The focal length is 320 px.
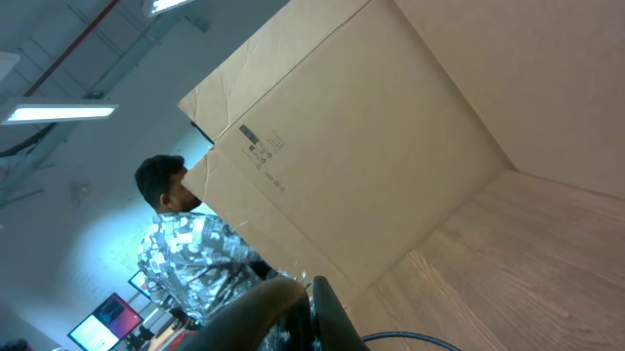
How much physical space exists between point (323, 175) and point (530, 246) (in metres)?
0.55

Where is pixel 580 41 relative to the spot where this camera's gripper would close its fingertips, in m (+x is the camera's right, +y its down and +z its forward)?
(0.387, -0.224, 0.354)

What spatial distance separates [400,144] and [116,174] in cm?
396.0

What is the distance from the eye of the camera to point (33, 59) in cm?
295.1

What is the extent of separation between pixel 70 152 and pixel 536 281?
4674mm

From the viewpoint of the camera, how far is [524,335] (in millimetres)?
575

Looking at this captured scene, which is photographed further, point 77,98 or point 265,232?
point 77,98

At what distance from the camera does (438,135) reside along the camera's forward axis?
3.212ft

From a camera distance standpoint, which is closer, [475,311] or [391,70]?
[475,311]

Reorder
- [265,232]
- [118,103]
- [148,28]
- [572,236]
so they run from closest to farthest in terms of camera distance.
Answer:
[572,236] < [265,232] < [148,28] < [118,103]

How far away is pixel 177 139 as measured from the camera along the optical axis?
3.86 m

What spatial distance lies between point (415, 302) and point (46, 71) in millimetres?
3938

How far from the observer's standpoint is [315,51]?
901 mm

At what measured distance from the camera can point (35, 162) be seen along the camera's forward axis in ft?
12.46

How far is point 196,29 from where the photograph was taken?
145.07 inches

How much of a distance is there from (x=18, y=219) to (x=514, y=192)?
5.19 m

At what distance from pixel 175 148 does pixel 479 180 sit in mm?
3619

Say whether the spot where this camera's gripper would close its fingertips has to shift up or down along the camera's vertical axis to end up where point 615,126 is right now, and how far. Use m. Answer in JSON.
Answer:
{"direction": "up", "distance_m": 0.110}

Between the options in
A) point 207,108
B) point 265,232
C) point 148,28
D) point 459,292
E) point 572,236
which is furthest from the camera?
point 148,28

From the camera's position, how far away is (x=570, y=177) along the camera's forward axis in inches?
27.02

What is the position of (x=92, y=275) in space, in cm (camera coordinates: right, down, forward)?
(-278.6, 130.5, 401.9)

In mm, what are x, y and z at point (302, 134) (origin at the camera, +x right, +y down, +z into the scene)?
(-22, -117, 932)

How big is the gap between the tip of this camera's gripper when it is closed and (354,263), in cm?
96.7

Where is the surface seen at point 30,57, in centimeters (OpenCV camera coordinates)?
(-257.6, -107.9, 289.8)

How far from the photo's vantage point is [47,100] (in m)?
2.90

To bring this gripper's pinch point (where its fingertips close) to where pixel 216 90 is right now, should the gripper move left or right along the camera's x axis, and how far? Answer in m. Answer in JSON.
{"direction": "left", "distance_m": 0.264}

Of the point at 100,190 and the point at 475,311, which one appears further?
the point at 100,190
